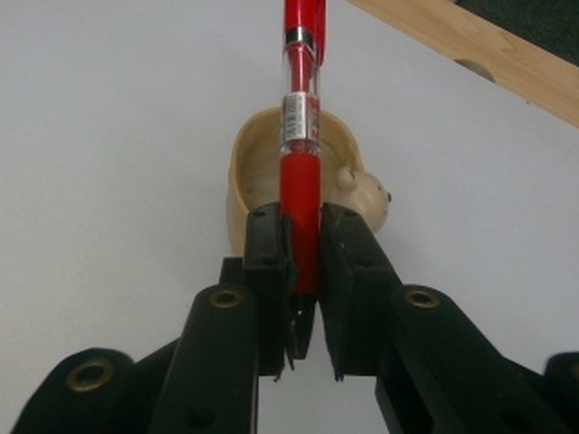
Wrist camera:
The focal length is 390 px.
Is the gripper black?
Yes, the gripper is black.
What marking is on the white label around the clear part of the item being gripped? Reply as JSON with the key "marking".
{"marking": "barcode"}
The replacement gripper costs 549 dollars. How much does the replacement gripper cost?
The replacement gripper costs 549 dollars.
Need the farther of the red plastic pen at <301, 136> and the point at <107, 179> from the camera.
the point at <107, 179>
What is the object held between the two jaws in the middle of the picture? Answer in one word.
Pen
